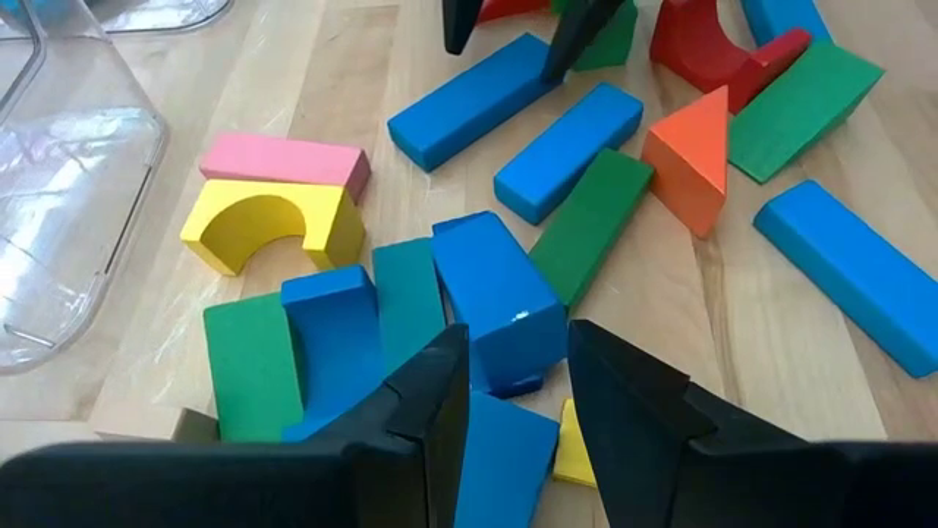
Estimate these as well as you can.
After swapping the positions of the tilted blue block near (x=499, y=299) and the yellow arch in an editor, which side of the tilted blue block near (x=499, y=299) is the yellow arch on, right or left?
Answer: right
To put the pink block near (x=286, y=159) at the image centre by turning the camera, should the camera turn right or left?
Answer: left
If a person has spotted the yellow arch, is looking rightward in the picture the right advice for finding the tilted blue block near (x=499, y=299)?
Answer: yes
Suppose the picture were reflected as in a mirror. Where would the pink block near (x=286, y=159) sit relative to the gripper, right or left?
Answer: right
